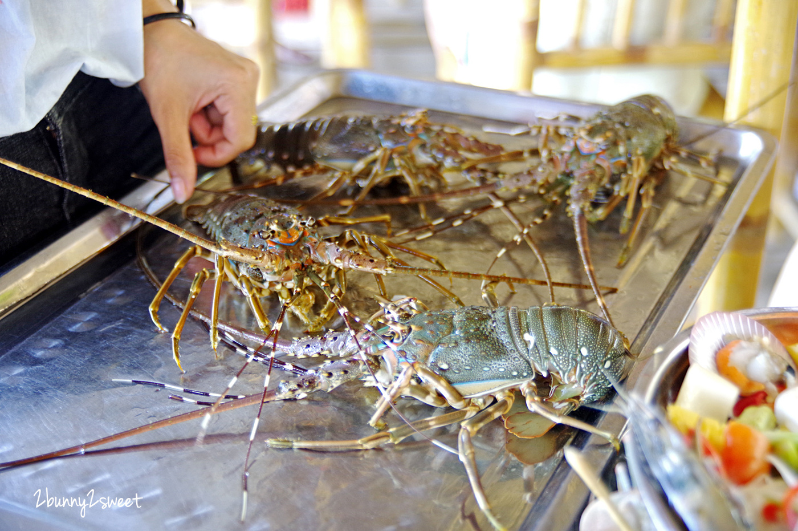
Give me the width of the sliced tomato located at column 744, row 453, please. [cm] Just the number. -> 3.8
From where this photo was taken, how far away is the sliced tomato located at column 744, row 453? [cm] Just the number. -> 63.0
